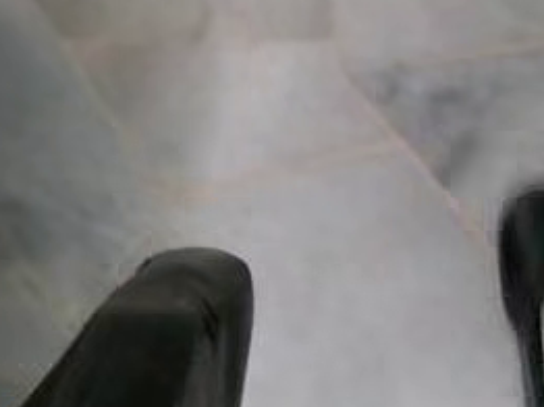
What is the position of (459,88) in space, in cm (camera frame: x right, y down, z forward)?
(14.1, -8.7, 62.1)

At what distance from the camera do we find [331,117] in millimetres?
644

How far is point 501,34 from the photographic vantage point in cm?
61.4

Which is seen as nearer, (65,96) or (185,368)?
(185,368)

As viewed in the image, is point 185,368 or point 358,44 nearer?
point 185,368

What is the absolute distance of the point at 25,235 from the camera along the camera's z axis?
0.71 meters

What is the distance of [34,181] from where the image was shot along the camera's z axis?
27.81 inches

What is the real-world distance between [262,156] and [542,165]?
214mm

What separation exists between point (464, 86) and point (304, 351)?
0.24 metres

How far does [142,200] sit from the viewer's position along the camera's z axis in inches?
26.80

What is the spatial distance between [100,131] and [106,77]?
0.04m

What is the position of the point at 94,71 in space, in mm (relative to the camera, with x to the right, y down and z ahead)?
(-139, -104, 693)

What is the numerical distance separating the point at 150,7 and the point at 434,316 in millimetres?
329

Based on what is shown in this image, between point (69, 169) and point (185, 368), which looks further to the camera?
point (69, 169)

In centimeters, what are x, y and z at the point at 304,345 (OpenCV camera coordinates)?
(2.5, 11.0, 64.8)

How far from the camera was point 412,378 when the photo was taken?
24.74 inches

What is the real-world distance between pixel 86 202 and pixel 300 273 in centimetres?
18.2

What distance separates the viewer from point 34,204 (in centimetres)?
70.6

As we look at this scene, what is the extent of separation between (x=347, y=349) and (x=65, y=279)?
23.5cm

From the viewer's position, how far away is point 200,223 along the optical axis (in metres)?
0.67

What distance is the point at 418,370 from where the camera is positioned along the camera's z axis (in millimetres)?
627
